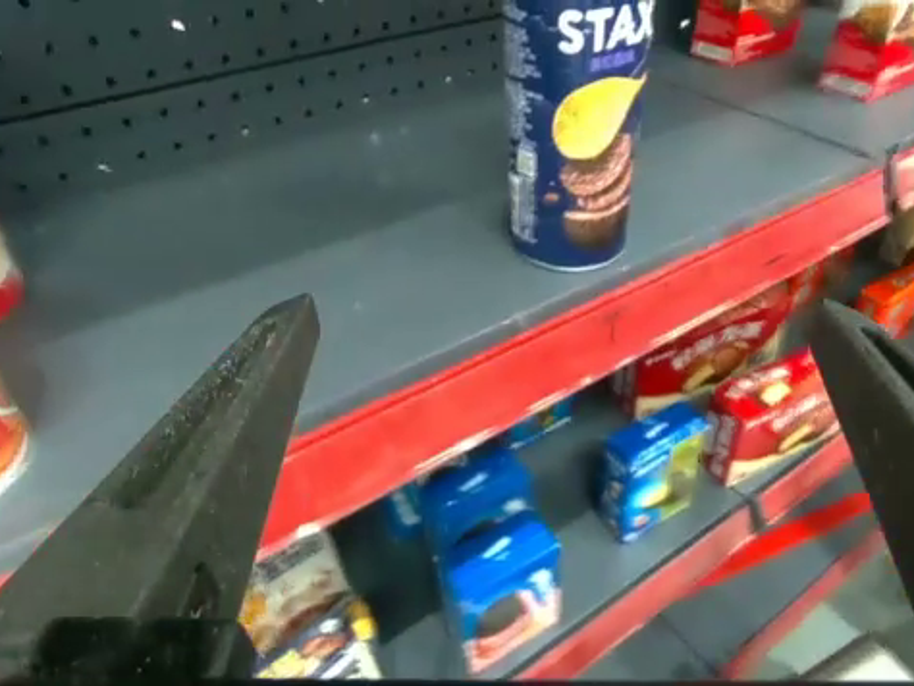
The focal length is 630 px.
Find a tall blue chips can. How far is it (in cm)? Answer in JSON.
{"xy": [571, 126], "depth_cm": 27.9}
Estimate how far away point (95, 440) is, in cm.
24.9
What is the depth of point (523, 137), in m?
0.296
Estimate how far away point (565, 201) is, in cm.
30.4
